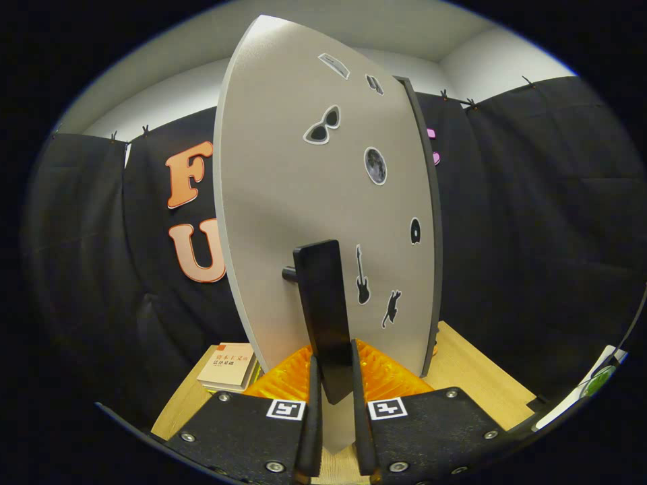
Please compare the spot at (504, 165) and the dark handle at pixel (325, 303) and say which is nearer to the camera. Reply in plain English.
The dark handle at pixel (325, 303) is the nearer one.
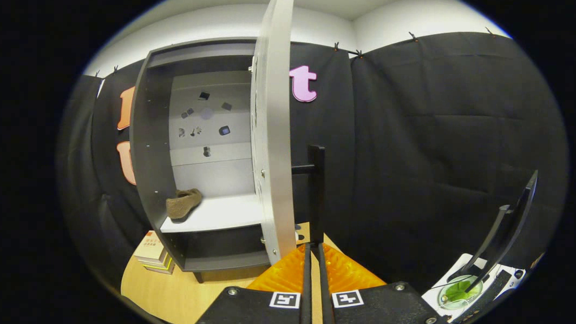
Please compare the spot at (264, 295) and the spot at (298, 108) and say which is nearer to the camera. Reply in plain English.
The spot at (264, 295) is the nearer one.
